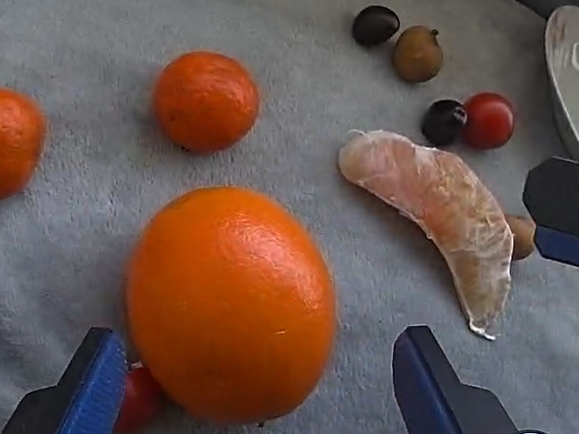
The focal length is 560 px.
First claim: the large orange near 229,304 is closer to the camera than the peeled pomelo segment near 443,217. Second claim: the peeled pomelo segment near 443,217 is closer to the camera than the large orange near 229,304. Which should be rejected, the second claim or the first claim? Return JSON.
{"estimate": "the second claim"}
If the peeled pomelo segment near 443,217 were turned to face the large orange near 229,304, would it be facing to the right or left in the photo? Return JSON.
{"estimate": "left"}
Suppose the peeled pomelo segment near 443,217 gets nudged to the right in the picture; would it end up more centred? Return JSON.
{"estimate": "no"}
